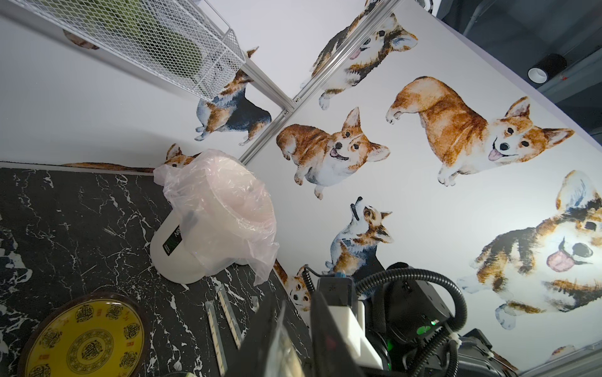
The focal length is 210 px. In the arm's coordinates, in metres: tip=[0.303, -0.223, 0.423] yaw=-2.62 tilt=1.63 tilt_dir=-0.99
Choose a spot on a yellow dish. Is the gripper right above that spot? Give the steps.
Yellow dish: pixel (88, 339)
Where the gripper would land: below the picture
Error right in the picture ≈ -0.043 m
Error up in the picture ≈ 0.148 m
Picture right, in the arm's axes = (cos(yaw), sin(yaw)) = (cos(-2.62), sin(-2.62)) = (-0.867, -0.498)
Picture up, in the arm's axes = (-sin(yaw), cos(yaw)) = (0.498, -0.867)
Move = error right × picture right + error up × picture up = -0.043 × (-0.867, -0.498) + 0.148 × (0.498, -0.867) = (0.111, -0.107) m
Goal = tip + move = (0.303, -0.223) + (0.111, -0.107) = (0.414, -0.330) m
Distance to move = √(0.111² + (-0.107)²) = 0.154 m
Lined up (within 0.02 m)? 0.154 ≥ 0.02, so no
